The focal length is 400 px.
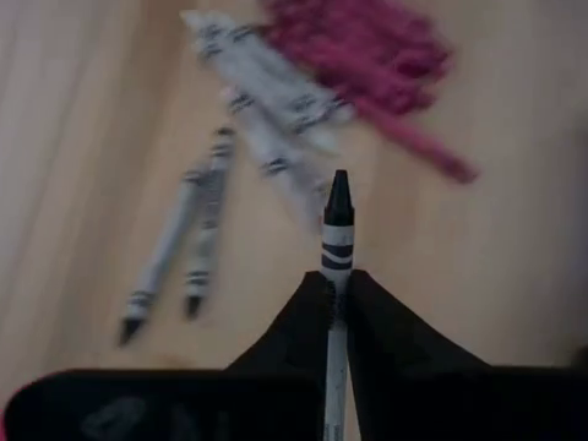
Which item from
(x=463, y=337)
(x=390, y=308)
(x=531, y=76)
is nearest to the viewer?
(x=390, y=308)

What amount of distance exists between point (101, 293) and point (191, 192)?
6.3 cm

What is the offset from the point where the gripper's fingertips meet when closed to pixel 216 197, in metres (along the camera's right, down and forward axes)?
(-0.048, -0.031, 0.077)

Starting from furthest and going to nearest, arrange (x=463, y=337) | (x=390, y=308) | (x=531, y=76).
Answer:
1. (x=531, y=76)
2. (x=463, y=337)
3. (x=390, y=308)

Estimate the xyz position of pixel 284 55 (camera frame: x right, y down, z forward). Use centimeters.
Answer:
(-0.5, -8.4, 20.2)

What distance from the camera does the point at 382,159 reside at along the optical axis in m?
0.194

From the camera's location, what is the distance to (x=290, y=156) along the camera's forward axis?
19.2cm

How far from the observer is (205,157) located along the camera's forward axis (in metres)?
0.196

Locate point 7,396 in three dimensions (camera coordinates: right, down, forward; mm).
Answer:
(-130, 80, 179)

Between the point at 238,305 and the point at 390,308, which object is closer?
the point at 390,308

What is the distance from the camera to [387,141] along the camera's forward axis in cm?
19.5

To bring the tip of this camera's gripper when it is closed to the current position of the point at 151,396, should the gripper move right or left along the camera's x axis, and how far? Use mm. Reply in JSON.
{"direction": "left", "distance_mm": 24}

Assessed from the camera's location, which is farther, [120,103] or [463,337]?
[120,103]

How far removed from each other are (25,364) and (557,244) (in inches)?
10.02

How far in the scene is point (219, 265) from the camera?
187mm

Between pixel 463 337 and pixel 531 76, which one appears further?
pixel 531 76

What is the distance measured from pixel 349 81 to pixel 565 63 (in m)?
0.112

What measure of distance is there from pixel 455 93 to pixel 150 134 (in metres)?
0.155

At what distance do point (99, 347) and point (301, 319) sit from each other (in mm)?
145

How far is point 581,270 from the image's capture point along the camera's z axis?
0.182 m

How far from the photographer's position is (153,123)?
20.0 cm

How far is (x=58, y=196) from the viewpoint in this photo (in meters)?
0.195

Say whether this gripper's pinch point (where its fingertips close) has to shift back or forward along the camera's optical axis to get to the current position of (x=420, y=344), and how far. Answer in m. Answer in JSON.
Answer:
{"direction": "back", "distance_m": 0.043}

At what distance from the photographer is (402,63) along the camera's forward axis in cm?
19.6

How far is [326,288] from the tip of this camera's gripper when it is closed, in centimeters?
1.7

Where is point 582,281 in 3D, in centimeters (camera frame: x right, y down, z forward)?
(13.5, 2.8, 18.1)

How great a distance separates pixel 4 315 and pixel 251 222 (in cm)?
12.4
